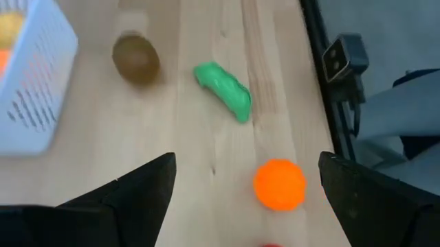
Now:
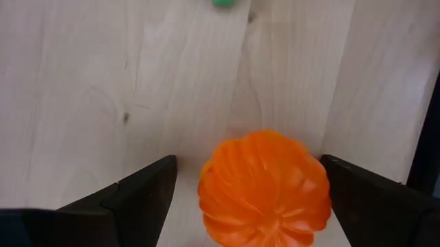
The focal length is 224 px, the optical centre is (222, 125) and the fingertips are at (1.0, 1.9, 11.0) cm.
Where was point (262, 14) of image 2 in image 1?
[257, 122]
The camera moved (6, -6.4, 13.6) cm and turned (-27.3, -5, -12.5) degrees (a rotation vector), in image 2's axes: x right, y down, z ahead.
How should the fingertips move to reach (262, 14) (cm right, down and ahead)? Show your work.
Same point in image 1: (257, 122)
Lens distortion: small
Corrected for the turn = (257, 122) rotated by (27.3, 5, 12.5) degrees = (296, 17)
Shift in x = 296 − 262 = 34 px
Pixels from centre = 296 − 222 = 74 px
Depth = (focal length × move right − pixels from centre × move ahead) / shift = (224 × 6 − 74 × 13.6) / 34 = (1344 − 1006.4) / 34 = 337.6 / 34 = 9.9 cm
Right of the camera = (x − centre x) × depth / focal length = (262 − 222) × 9.9 / 224 = 1.8 cm
Down from the camera = (y − centre y) × depth / focal length = (14 − 125) × 9.9 / 224 = -4.9 cm
From the fingertips = (right, down, depth) − fingertips = (1.8, -4.9, 9.9) − (1.0, 1.9, 11.0) = (0.8, -6.8, -1.1) cm
Between the fingers? no
